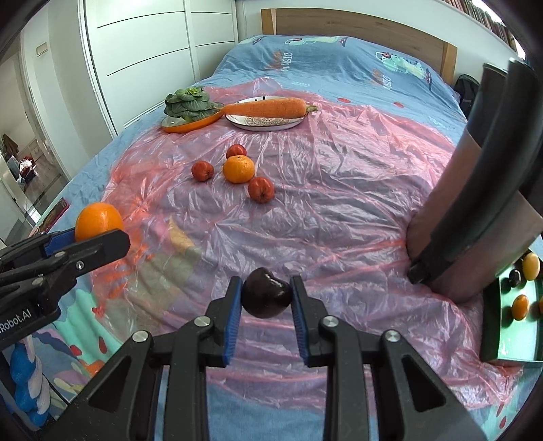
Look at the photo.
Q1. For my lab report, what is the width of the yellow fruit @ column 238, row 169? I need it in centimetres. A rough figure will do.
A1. about 4 cm

